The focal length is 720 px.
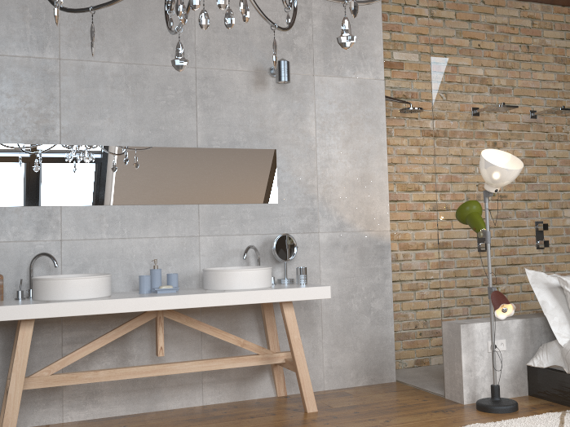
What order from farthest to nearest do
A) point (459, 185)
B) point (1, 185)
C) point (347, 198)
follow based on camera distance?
point (347, 198), point (459, 185), point (1, 185)

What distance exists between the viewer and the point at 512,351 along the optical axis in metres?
4.67

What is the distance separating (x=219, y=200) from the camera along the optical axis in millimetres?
4867

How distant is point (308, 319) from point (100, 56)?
2240mm

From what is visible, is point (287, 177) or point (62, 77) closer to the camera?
point (62, 77)

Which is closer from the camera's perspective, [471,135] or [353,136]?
[471,135]

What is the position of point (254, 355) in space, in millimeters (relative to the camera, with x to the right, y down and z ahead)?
(-190, 900, 4624)

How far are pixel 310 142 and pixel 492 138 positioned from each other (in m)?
1.27

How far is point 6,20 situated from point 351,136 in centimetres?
241

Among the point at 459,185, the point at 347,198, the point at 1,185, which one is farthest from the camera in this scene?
the point at 347,198

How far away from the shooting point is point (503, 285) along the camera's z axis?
16.1ft

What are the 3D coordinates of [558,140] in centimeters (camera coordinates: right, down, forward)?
(197, -53, 515)

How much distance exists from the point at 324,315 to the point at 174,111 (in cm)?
175

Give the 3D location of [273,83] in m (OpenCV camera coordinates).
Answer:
(-0.08, -0.91, 5.05)

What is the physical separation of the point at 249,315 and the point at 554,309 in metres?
1.98

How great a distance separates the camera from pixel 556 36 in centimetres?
519

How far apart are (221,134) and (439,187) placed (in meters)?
1.51

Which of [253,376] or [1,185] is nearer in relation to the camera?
[1,185]

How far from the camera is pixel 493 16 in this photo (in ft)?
16.4

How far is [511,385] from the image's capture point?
466 centimetres

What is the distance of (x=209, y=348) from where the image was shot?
4808mm

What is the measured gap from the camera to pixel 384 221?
5320 millimetres

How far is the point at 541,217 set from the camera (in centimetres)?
506
